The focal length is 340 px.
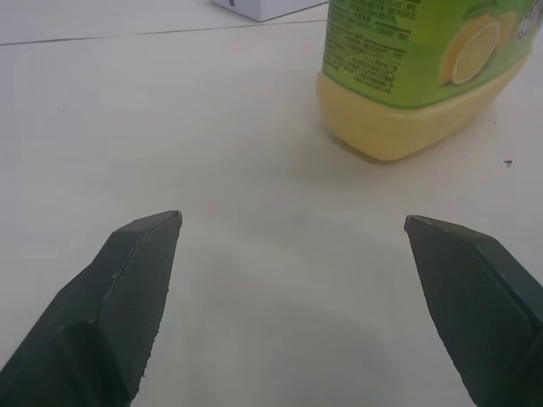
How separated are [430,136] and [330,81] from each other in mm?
60

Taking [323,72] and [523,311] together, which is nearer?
[523,311]

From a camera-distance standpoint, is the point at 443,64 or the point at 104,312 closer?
the point at 104,312

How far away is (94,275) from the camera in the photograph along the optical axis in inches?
2.46

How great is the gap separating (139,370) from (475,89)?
0.194 meters

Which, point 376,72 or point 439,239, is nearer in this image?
point 439,239

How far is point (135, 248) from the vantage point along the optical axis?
69 mm

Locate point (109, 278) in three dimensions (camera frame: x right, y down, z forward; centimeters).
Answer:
(-3.0, 1.4, 6.2)

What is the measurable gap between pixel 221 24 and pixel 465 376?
0.342m

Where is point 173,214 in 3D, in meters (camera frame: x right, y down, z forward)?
(-0.027, 0.003, 0.095)

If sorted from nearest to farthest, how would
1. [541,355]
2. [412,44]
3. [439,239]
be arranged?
1. [541,355]
2. [439,239]
3. [412,44]

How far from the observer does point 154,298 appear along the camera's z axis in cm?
8.0

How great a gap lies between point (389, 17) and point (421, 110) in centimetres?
4.5

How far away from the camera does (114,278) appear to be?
0.062 m

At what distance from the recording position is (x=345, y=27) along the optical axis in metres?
0.151

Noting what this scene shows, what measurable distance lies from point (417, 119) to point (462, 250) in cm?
10.1

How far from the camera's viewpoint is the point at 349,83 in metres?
0.165

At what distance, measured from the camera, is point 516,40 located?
0.168 m

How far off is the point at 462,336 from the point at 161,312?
0.072 m

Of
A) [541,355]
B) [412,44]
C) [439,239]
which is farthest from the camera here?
[412,44]

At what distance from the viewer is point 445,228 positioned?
83mm

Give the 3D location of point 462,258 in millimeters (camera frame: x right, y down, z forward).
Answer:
(42, 12, 73)

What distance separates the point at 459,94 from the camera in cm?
16.6
